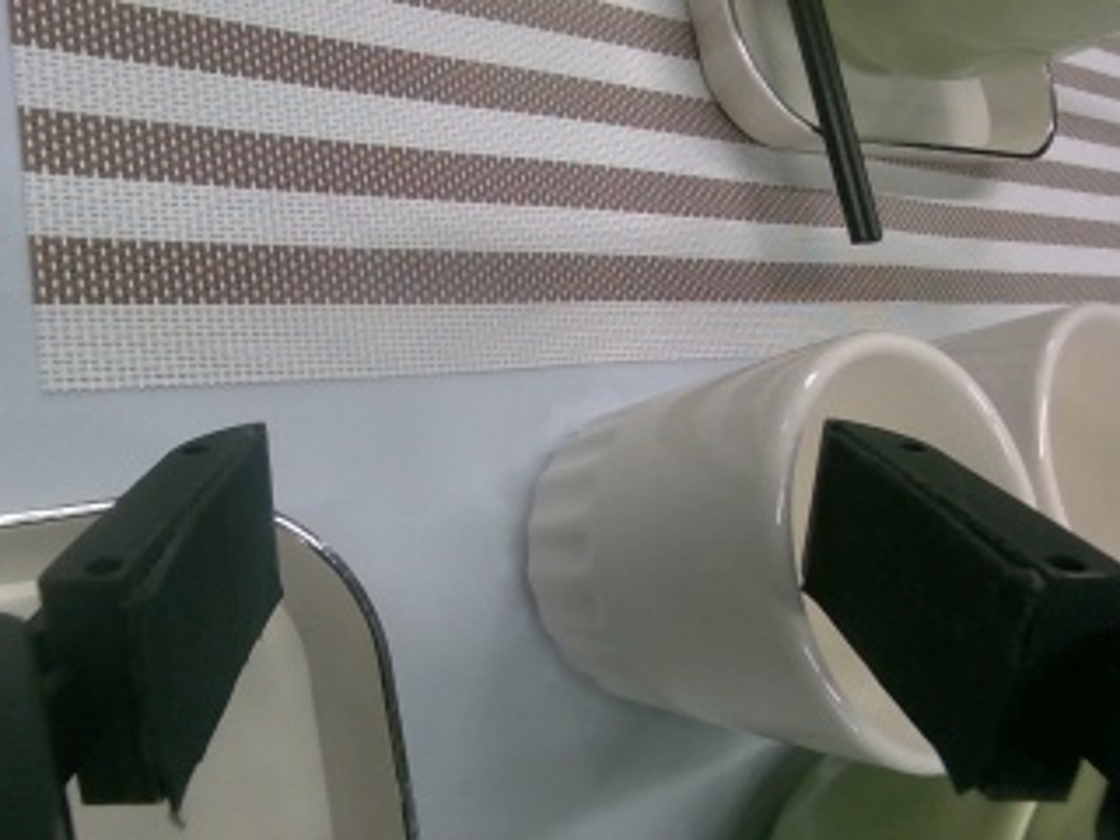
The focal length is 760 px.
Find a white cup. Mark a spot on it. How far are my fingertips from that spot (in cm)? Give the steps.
Where the fingertips would meet: pixel (535, 470), depth ≈ 11.4 cm
White cup: pixel (673, 495), depth ≈ 11.3 cm
Ahead = object depth - fingertip depth = 11.3 - 11.4 = -0.1 cm
Right of the fingertips ≈ 2.1 cm
Down from the fingertips ≈ 0.4 cm
Straight-line distance = sqrt(ahead^2 + right^2 + down^2) = sqrt((-0.1)^2 + 2.1^2 + 0.4^2) = 2.1 cm
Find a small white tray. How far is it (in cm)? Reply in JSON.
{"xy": [925, 117], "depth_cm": 24.7}
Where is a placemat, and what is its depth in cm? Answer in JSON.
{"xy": [362, 187], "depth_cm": 15.3}
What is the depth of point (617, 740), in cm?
15.9
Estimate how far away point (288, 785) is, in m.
0.123
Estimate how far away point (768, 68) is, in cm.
21.3
